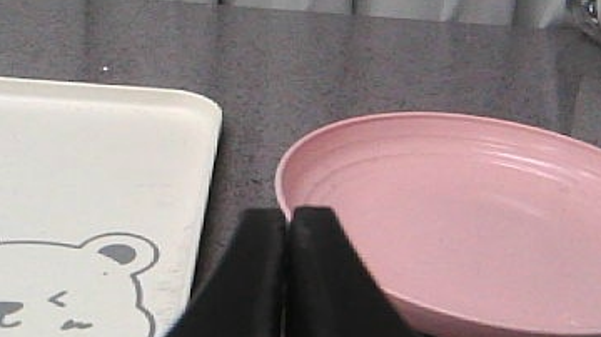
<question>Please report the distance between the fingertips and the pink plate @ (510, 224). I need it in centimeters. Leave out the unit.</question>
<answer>31.0</answer>
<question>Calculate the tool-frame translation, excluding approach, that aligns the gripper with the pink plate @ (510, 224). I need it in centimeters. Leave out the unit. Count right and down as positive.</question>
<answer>11.1, 15.0</answer>
